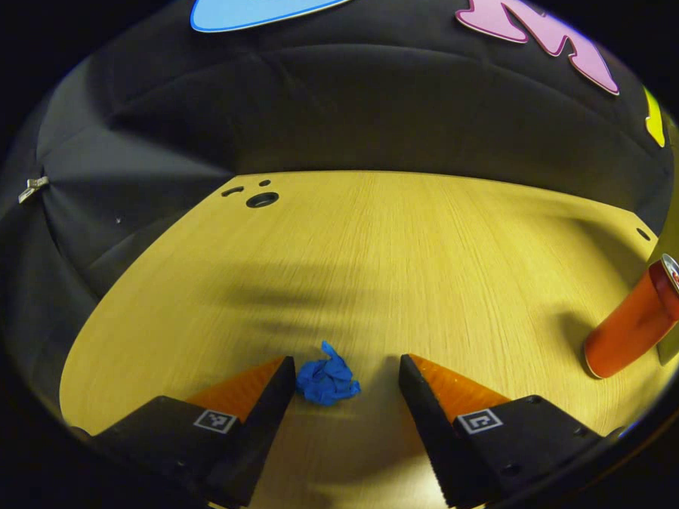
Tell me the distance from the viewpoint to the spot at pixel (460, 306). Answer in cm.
The spot at pixel (460, 306) sits about 16.9 centimeters away.

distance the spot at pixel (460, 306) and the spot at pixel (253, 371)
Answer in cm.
Roughly 15.5 centimeters.

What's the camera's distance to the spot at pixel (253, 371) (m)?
The spot at pixel (253, 371) sits about 0.111 meters away.

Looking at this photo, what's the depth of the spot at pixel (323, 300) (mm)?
Around 186 millimeters.

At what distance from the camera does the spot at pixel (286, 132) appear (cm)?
Looks like 34.0 centimeters.

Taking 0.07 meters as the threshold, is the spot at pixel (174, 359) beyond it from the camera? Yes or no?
Yes.

